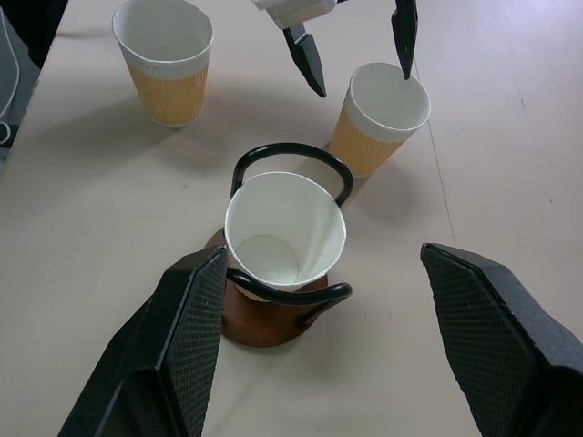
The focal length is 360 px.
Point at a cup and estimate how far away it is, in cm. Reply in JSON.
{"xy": [165, 36], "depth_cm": 30.9}
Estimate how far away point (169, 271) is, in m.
0.078
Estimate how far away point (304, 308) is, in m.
0.281
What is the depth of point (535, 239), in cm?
37.8
